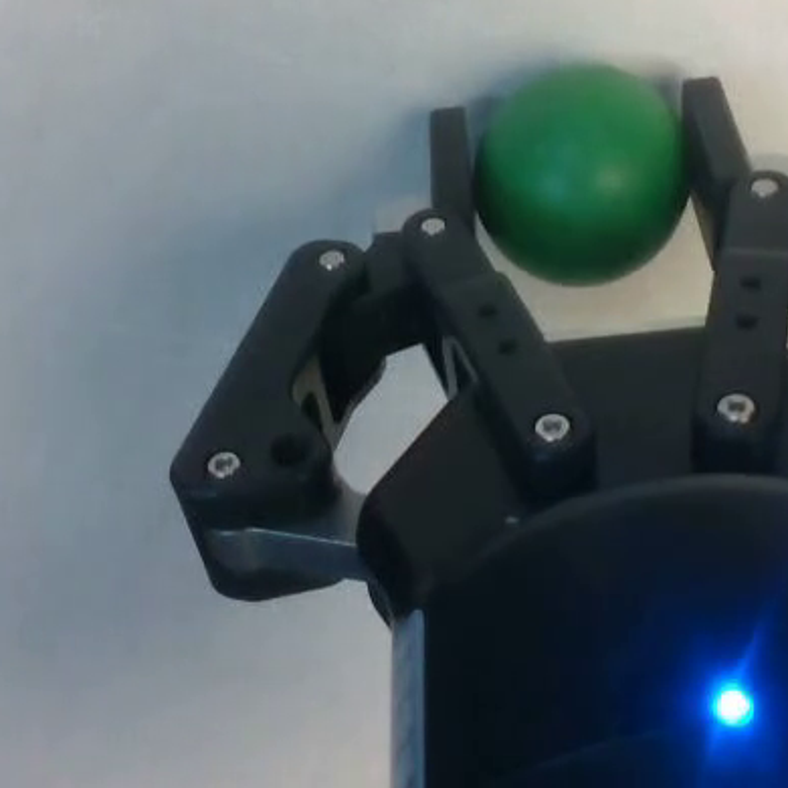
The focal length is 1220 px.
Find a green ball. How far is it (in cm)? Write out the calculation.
Pixel: (576, 172)
Edges: (582, 63), (582, 283)
Span in the image = 283 − 63 = 220 px
True span ≈ 4.4 cm
Depth = focal length × true span / span in the image = 1220 × 4.4 / 220 = 24.4 cm
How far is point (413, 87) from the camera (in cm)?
25.8
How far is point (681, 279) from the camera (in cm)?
28.5
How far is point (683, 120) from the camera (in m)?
0.24
